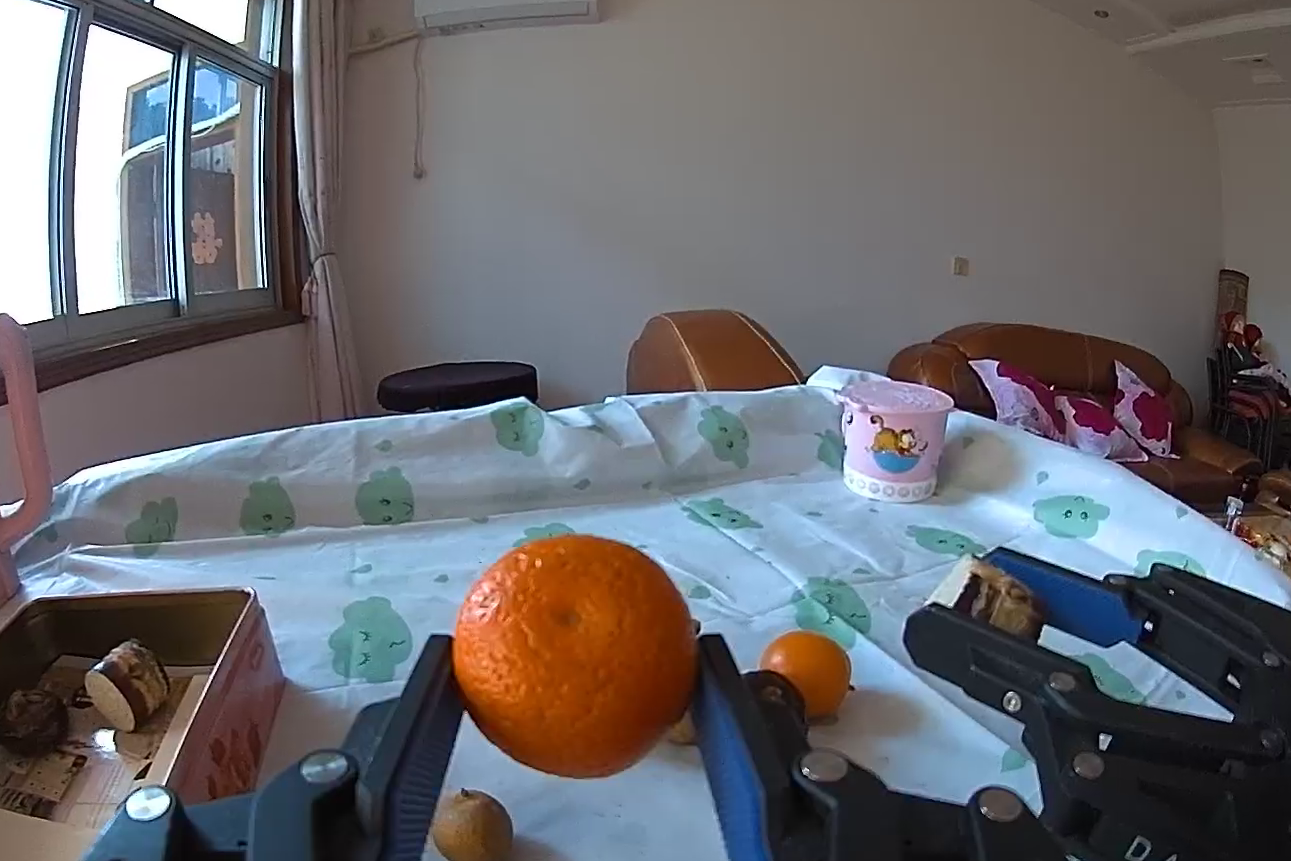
To tow the pink cartoon cup further from the centre of the photo, which side of it should the rope be tied to, left or right? right
Using a heat-style depth colormap where near is light and far is dark, would the big orange at (572, 639) or the pink cartoon cup be the lighter patch? Answer the pink cartoon cup or the big orange at (572, 639). the big orange
Moving the pink cartoon cup only sideways to close the gap with the big orange at (572, 639), does it go left or right? left
A curtain is raised over the photo from its bottom edge. Which of the pink cartoon cup or the big orange at (572, 639) gets covered first? the big orange
If the picture were mirrored top-to-bottom, would the pink cartoon cup then sit nearer the top edge than the big orange at (572, 639)? no
If a ripple spread out evenly in all directions from the camera, which object would it pass second, the small brown fruit at (472, 833) or the pink cartoon cup? the pink cartoon cup
